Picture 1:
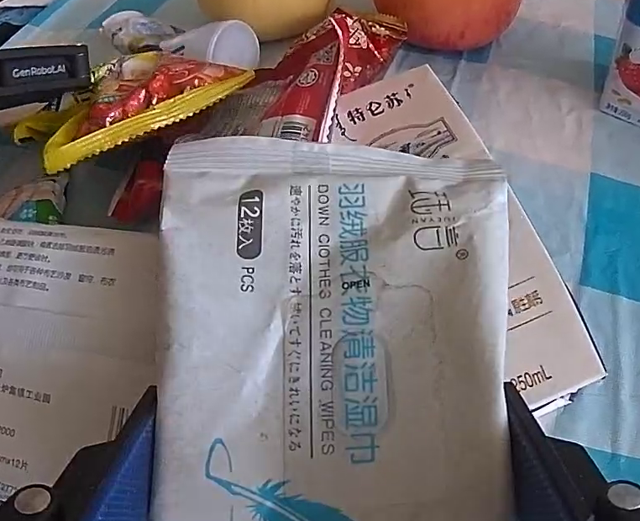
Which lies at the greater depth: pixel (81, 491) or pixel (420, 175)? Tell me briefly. Pixel (420, 175), I'd say.
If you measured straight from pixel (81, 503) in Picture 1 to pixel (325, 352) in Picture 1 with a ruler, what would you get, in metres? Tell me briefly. I get 0.057 meters.
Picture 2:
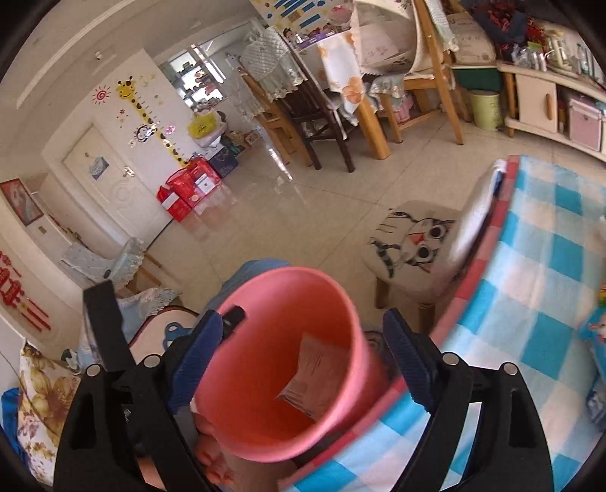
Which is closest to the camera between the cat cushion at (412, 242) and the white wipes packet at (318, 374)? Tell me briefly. The closer one is the white wipes packet.
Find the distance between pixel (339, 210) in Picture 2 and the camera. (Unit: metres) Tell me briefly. Its depth is about 1.159 meters.
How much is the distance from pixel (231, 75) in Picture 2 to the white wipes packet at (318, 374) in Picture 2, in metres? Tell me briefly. Roughly 1.683 meters.
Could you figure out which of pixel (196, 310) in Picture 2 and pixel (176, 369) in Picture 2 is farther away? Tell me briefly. Looks like pixel (196, 310) in Picture 2.
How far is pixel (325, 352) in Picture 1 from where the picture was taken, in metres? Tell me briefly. The depth is 0.107 meters.
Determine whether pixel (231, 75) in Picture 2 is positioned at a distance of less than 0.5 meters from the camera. No
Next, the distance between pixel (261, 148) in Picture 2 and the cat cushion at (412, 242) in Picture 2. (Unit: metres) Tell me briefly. Around 2.705 meters.
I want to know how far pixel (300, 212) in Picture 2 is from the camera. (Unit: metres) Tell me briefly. 1.331 meters from the camera.
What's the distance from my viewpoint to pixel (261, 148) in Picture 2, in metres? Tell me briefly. 2.745 meters from the camera.
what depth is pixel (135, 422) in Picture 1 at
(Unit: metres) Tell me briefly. Depth: 0.097 meters.
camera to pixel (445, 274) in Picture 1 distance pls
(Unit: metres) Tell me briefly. Roughly 0.111 meters.
